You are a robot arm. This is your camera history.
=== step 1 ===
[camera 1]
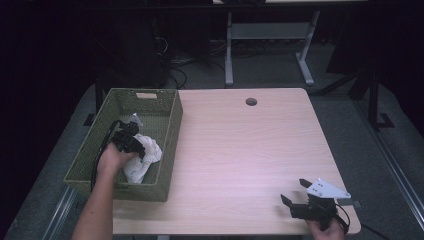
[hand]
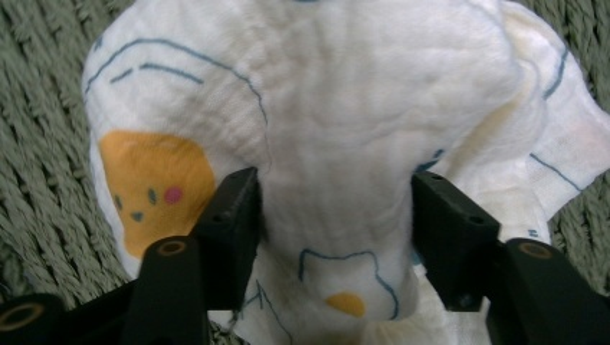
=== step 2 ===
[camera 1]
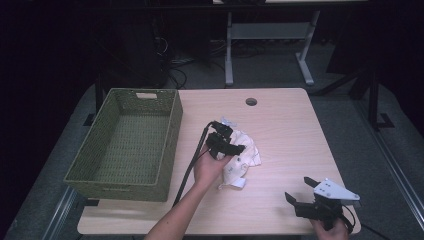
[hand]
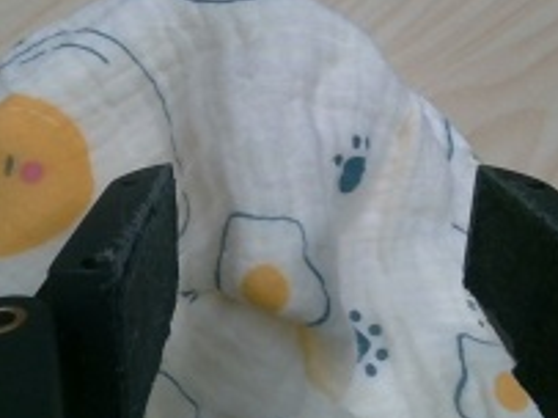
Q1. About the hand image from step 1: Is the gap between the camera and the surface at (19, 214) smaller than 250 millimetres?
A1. Yes

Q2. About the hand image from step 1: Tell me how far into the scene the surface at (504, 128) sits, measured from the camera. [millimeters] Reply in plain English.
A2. About 88 millimetres from the camera.

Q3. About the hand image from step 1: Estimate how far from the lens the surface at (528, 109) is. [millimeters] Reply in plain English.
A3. It's about 87 millimetres away.

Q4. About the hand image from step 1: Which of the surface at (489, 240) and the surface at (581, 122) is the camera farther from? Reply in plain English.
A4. The surface at (581, 122) is further away.

